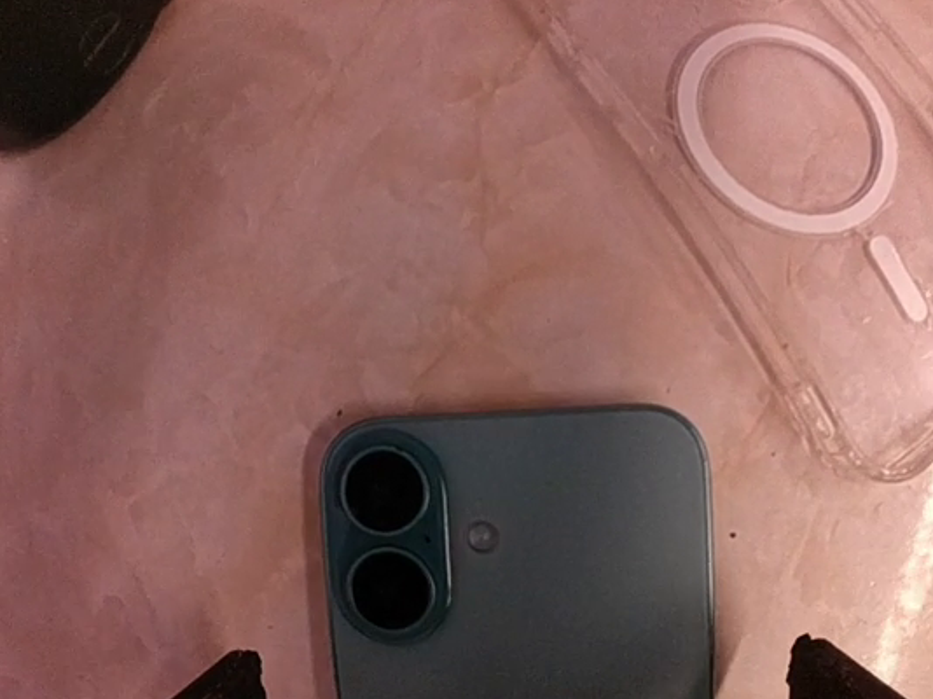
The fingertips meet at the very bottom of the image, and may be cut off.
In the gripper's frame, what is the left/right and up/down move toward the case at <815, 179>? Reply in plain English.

Before approaching the case at <815, 179>, the arm must first move 2.5 inches to the right and 2.9 inches up.

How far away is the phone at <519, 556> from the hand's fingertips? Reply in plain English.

Distance from the claw tips to the phone at <519, 556> is estimated at 0.9 inches.

